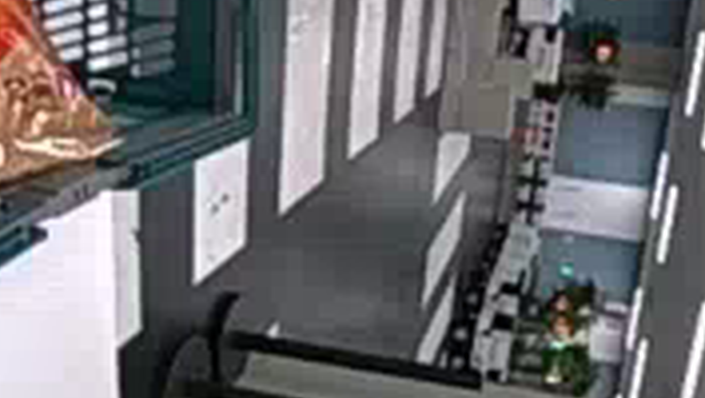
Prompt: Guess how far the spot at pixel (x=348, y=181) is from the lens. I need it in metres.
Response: approximately 4.289 m

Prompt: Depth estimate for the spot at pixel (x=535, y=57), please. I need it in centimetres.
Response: approximately 1013.2 cm

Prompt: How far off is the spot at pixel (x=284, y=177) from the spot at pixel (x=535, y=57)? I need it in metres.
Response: approximately 7.379 m

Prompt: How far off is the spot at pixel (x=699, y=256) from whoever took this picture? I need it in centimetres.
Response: approximately 917.9 cm

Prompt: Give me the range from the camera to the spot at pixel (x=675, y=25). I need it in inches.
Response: approximately 509.2 in

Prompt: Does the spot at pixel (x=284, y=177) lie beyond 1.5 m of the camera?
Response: yes

